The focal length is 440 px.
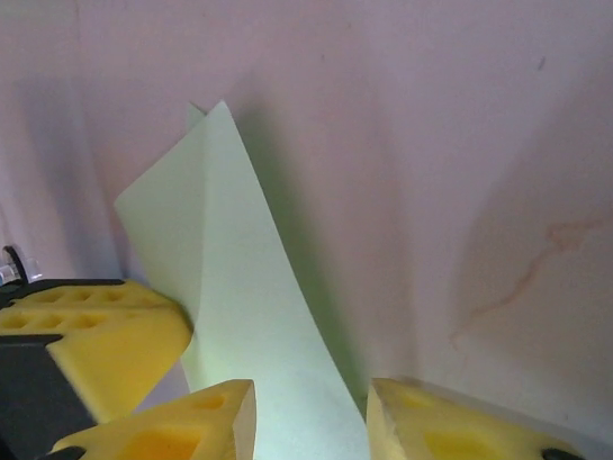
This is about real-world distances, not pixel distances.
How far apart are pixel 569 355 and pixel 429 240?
0.093 ft

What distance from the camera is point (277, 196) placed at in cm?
10.5

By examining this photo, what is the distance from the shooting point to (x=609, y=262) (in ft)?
0.20

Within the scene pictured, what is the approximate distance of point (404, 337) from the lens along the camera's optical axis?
0.295ft

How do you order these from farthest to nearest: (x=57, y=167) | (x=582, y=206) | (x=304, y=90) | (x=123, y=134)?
1. (x=57, y=167)
2. (x=123, y=134)
3. (x=304, y=90)
4. (x=582, y=206)

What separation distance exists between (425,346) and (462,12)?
5.9 cm

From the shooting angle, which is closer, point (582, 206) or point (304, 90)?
point (582, 206)

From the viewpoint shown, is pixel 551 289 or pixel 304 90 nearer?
pixel 551 289

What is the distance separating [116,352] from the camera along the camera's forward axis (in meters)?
0.14

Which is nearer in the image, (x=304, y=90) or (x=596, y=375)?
(x=596, y=375)

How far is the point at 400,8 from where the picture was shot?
0.07 meters

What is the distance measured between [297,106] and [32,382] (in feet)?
0.38

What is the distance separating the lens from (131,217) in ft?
0.55

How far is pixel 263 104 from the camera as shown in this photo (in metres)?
0.10

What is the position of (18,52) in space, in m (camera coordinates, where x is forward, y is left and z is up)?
(0.206, 0.134, 0.083)

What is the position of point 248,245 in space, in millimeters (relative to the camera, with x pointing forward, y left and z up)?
(120, 16, -4)

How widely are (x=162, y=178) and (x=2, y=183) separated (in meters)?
0.24

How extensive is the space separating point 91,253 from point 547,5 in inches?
8.51

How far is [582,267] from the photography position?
2.47 inches

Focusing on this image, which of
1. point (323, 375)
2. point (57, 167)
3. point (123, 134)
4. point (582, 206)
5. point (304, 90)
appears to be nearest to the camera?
point (582, 206)

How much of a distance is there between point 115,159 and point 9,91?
121 millimetres

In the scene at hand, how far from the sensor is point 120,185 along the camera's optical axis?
16.8 cm

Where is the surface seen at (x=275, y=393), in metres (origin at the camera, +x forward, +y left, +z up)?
(0.132, 0.010, -0.049)
